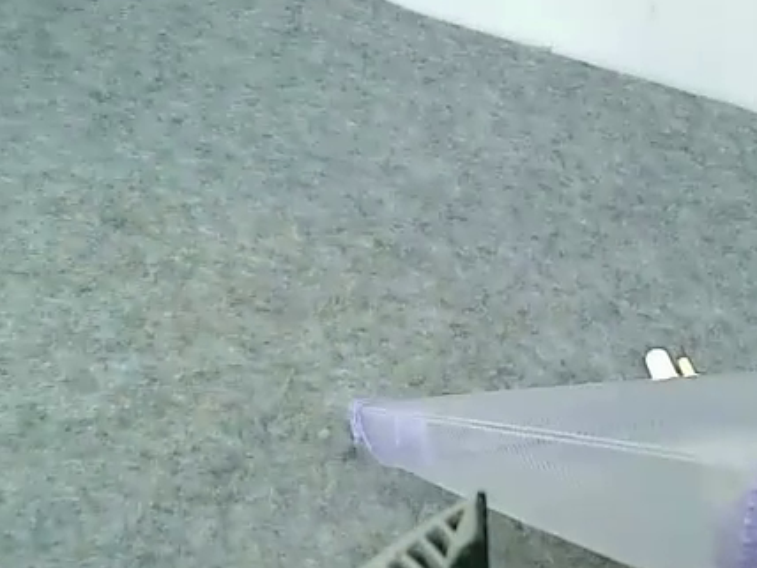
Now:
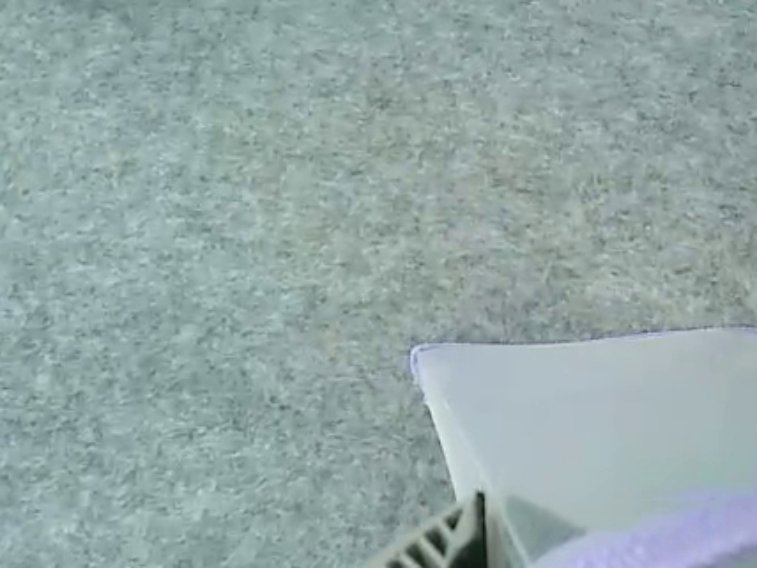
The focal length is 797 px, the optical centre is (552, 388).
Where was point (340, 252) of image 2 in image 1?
[66, 368]
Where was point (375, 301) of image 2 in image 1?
[101, 418]
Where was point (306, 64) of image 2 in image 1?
[35, 183]
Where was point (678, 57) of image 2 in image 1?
[410, 192]
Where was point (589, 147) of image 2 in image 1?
[328, 270]
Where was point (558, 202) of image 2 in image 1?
[297, 320]
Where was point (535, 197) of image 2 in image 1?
[273, 315]
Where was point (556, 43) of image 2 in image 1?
[296, 174]
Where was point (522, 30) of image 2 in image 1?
[263, 162]
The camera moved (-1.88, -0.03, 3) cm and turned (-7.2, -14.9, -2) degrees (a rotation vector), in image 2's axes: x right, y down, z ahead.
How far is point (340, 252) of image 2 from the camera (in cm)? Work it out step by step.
In image 1: (66, 368)
Lens distortion: small
Corrected for the turn = (66, 368) rotated by (7.2, 14.9, 2) degrees = (315, 262)
Parallax in x = 315 - 340 = -25 px
Pixels from centre = 315 - 552 = -237 px
Depth = (focal length * move right - pixels from centre * move ahead) / parallax = (797 * (-1.88) - (-237) * 3) / (-25) = (-1498.36 - (-711)) / (-25) = -787.36 / (-25) = 31.5 cm
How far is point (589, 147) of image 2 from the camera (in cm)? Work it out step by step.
In image 1: (328, 270)
Lens distortion: small
Corrected for the turn = (328, 270) rotated by (7.2, 14.9, 2) degrees = (544, 167)
Parallax in x = 544 - 589 = -45 px
Pixels from centre = 544 - 552 = -8 px
Depth = (focal length * move right - pixels from centre * move ahead) / parallax = (797 * (-1.88) - (-8) * 3) / (-45) = (-1498.36 - (-24)) / (-45) = -1474.36 / (-45) = 32.8 cm
